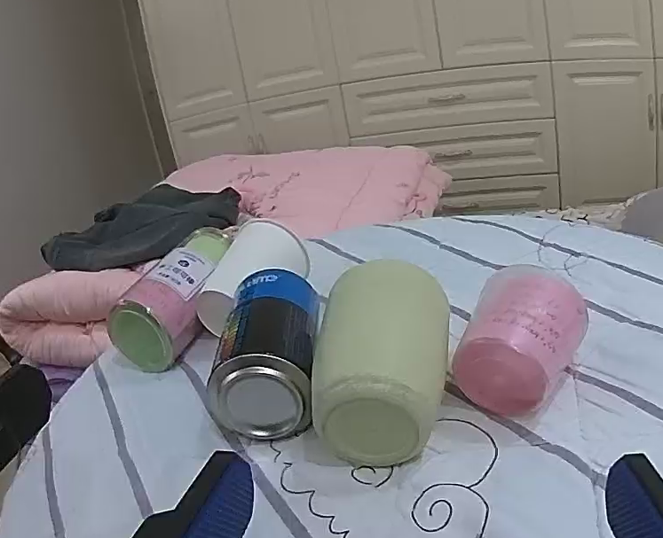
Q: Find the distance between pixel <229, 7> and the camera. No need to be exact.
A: 2.0 m
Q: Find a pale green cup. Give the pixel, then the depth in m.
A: <380, 363>, 0.3 m
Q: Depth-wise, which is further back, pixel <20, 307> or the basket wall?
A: can't see any basket wall
